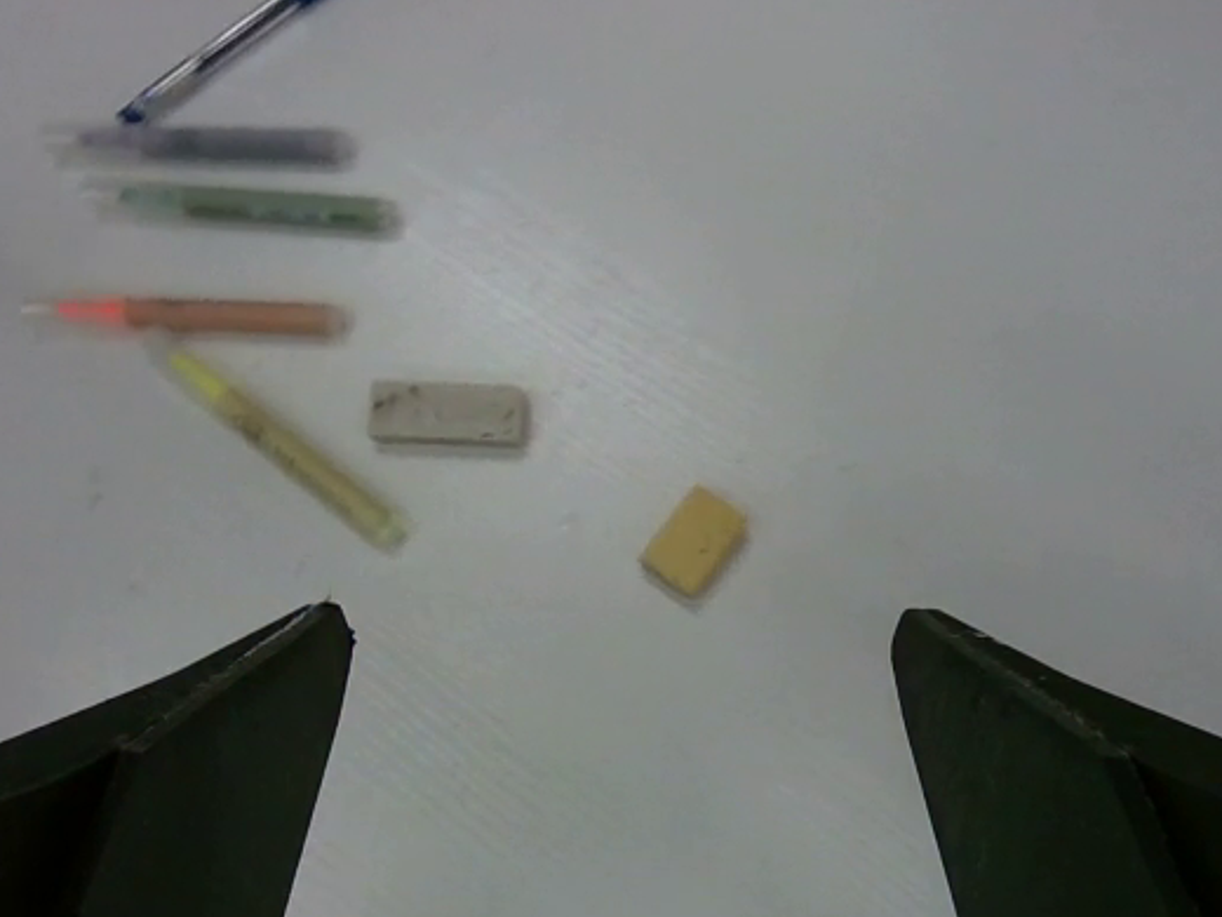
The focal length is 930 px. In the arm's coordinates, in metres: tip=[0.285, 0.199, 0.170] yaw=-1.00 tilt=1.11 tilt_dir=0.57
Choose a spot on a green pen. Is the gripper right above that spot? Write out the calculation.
Green pen: pixel (358, 217)
Going straight down, the gripper lands at: (629, 682)
Error right in the picture ≈ -0.099 m
Error up in the picture ≈ 0.168 m
Picture right, in the arm's axes = (cos(yaw), sin(yaw)) = (cos(-1.00), sin(-1.00)) = (0.540, -0.841)
Picture up, in the arm's axes = (-sin(yaw), cos(yaw)) = (0.841, 0.540)
Move = error right × picture right + error up × picture up = -0.099 × (0.540, -0.841) + 0.168 × (0.841, 0.540) = (0.088, 0.174) m
Goal = tip + move = (0.285, 0.199) + (0.088, 0.174) = (0.373, 0.373) m
Distance to move = √(0.088² + 0.174²) = 0.195 m
Lined up (within 0.02 m)? 0.195 ≥ 0.02, so no
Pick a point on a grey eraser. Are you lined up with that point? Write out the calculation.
Grey eraser: pixel (412, 412)
Going straight down, the gripper lands at: (629, 682)
Error right in the picture ≈ -0.075 m
Error up in the picture ≈ 0.091 m
Picture right, in the arm's axes = (cos(yaw), sin(yaw)) = (cos(-1.00), sin(-1.00)) = (0.540, -0.841)
Picture up, in the arm's axes = (-sin(yaw), cos(yaw)) = (0.841, 0.540)
Move = error right × picture right + error up × picture up = -0.075 × (0.540, -0.841) + 0.091 × (0.841, 0.540) = (0.036, 0.112) m
Goal = tip + move = (0.285, 0.199) + (0.036, 0.112) = (0.321, 0.311) m
Distance to move = √(0.036² + 0.112²) = 0.118 m
Lined up (within 0.02 m)? 0.118 ≥ 0.02, so no
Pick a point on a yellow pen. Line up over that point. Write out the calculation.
Yellow pen: pixel (344, 494)
Going straight down, the gripper lands at: (629, 682)
Error right in the picture ≈ -0.098 m
Error up in the picture ≈ 0.063 m
Picture right, in the arm's axes = (cos(yaw), sin(yaw)) = (cos(-1.00), sin(-1.00)) = (0.540, -0.841)
Picture up, in the arm's axes = (-sin(yaw), cos(yaw)) = (0.841, 0.540)
Move = error right × picture right + error up × picture up = -0.098 × (0.540, -0.841) + 0.063 × (0.841, 0.540) = (0.000, 0.116) m
Goal = tip + move = (0.285, 0.199) + (0.000, 0.116) = (0.285, 0.315) m
Distance to move = √(0.000² + 0.116²) = 0.116 m
Already lined up (within 0.02 m)? 0.116 ≥ 0.02, so no
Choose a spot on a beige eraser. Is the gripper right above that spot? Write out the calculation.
Beige eraser: pixel (703, 534)
Going straight down, the gripper lands at: (629, 682)
Error right in the picture ≈ 0.024 m
Error up in the picture ≈ 0.047 m
Picture right, in the arm's axes = (cos(yaw), sin(yaw)) = (cos(-1.00), sin(-1.00)) = (0.540, -0.841)
Picture up, in the arm's axes = (-sin(yaw), cos(yaw)) = (0.841, 0.540)
Move = error right × picture right + error up × picture up = 0.024 × (0.540, -0.841) + 0.047 × (0.841, 0.540) = (0.052, 0.005) m
Goal = tip + move = (0.285, 0.199) + (0.052, 0.005) = (0.337, 0.204) m
Distance to move = √(0.052² + 0.005²) = 0.052 m
Lined up (within 0.02 m)? 0.052 ≥ 0.02, so no
